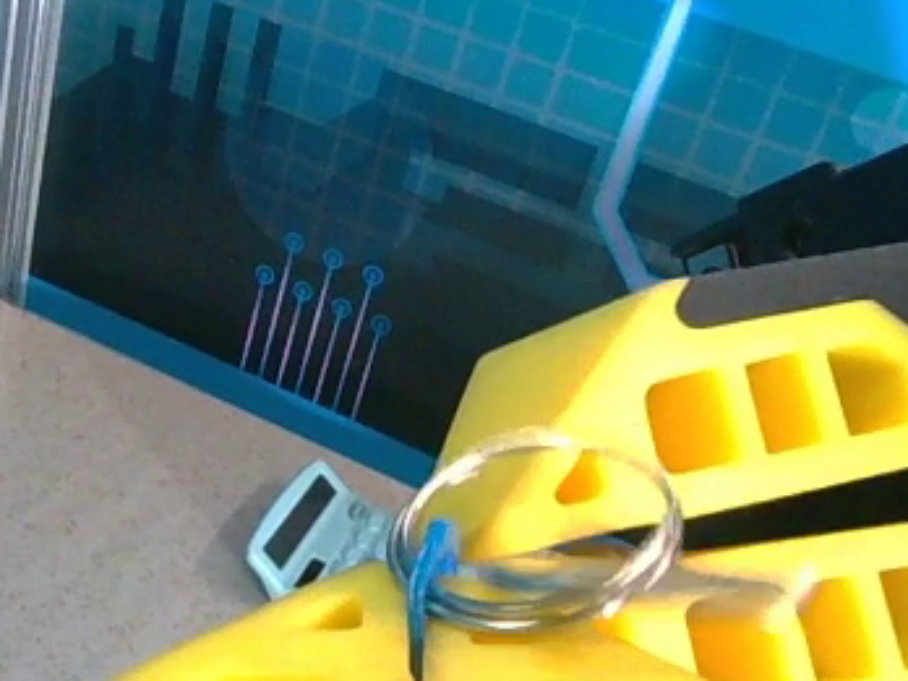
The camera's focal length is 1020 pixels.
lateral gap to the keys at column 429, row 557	right 1 millimeter
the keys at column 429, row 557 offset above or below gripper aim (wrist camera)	up 8 millimeters
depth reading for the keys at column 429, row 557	91 millimeters
